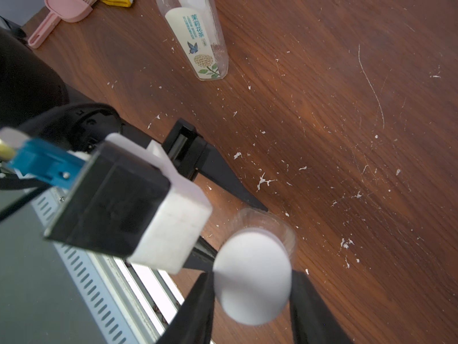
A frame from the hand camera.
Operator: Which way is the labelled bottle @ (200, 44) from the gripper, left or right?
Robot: Left.
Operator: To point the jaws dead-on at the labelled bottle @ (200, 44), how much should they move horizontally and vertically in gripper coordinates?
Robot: Left: 63 millimetres, up: 118 millimetres.
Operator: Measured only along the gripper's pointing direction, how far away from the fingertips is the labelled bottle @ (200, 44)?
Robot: 250 millimetres.
